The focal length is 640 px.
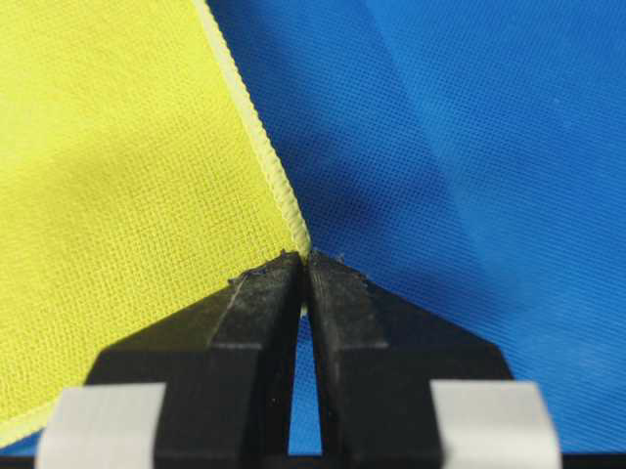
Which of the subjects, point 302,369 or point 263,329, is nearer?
point 263,329

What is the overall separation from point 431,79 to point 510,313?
0.258 ft

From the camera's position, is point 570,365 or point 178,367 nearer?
point 178,367

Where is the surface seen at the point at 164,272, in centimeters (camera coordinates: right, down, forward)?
(-3.9, 0.8, 17.2)

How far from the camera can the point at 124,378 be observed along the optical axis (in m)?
0.079

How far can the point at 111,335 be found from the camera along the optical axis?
168mm

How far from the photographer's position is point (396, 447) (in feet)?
0.252

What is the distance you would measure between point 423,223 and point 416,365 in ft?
0.394

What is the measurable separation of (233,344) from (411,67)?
144mm

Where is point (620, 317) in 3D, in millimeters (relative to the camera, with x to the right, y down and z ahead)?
(95, 22, 193)

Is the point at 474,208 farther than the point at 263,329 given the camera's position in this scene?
Yes

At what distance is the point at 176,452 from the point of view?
3.02 inches

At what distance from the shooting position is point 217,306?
108mm

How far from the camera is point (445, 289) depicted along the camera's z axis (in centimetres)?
19.5

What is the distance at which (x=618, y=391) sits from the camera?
0.190m

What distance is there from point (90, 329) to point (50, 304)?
0.044ft

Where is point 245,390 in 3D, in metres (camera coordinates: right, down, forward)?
(-0.008, 0.018, 0.079)

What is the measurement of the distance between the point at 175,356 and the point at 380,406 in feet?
0.092

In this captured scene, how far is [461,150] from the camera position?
0.202 m

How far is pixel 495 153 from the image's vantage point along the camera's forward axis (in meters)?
0.203

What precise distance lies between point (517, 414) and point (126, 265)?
0.124m
